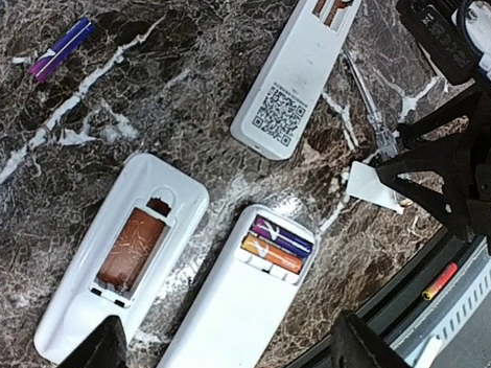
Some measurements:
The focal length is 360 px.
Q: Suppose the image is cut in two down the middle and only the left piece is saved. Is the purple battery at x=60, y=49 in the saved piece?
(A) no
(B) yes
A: (B)
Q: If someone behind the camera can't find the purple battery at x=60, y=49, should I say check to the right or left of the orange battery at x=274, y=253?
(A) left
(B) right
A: (A)
